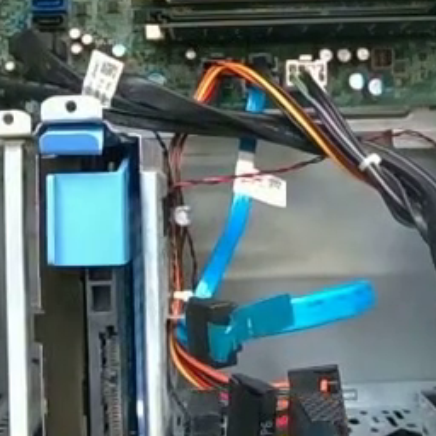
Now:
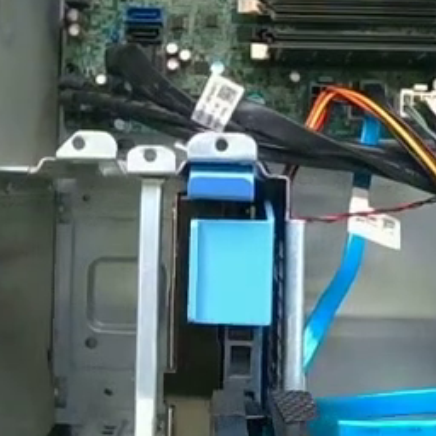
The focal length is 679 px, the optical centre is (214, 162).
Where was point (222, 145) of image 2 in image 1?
[71, 107]
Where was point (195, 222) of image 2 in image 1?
[50, 176]
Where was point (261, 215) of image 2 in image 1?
[116, 168]
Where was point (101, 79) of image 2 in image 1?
[10, 65]
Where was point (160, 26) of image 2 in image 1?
[64, 13]
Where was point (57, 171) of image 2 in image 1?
out of view
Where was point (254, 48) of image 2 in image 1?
[148, 29]
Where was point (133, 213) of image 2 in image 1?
hidden
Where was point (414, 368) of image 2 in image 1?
hidden
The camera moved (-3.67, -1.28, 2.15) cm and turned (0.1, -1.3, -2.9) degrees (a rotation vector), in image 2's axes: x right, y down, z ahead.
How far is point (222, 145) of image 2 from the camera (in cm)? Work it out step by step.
In image 1: (71, 107)
Lens distortion: small
Without the rotation = (71, 107) rotated by (-0.1, 1.3, 2.9) degrees = (90, 102)
Shift in x = 90 - 222 = -132 px
Pixels from centre = 90 - 214 = -124 px
Depth = (focal length * move right - pixels from centre * move ahead) / shift = (679 * (-3.67) - (-124) * 2.15) / (-132) = (-2491.93 - (-266.6)) / (-132) = -2225.33 / (-132) = 16.9 cm
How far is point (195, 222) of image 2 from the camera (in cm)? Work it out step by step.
In image 1: (50, 176)
Lens distortion: small
Without the rotation = (50, 176) rotated by (-0.1, 1.3, 2.9) degrees = (66, 169)
Shift in x = 66 - 195 = -129 px
Pixels from centre = 66 - 214 = -148 px
Depth = (focal length * move right - pixels from centre * move ahead) / shift = (679 * (-3.67) - (-148) * 2.15) / (-129) = (-2491.93 - (-318.2)) / (-129) = -2173.73 / (-129) = 16.9 cm
